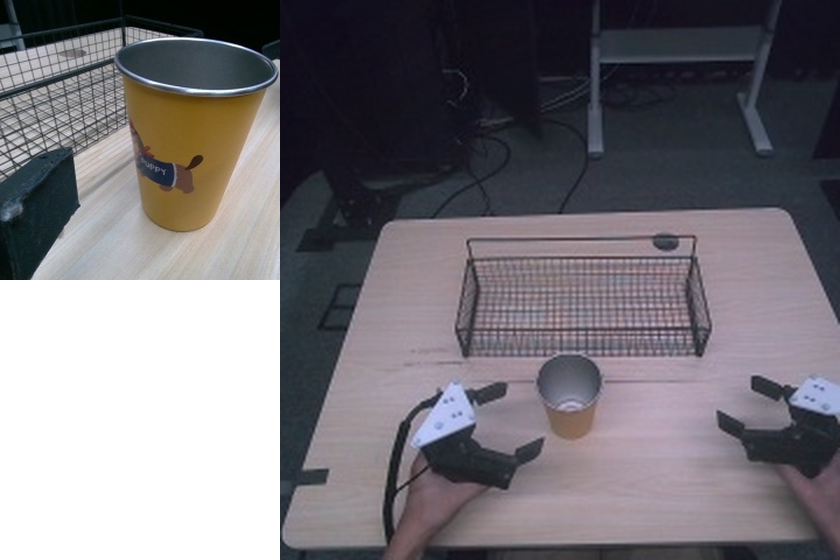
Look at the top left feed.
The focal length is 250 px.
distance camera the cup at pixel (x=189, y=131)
11.5 cm

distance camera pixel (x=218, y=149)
12.3 cm

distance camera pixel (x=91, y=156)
24.4 cm

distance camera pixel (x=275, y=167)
22.3 cm

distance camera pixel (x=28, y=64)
44.9 cm

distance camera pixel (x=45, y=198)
7.2 cm

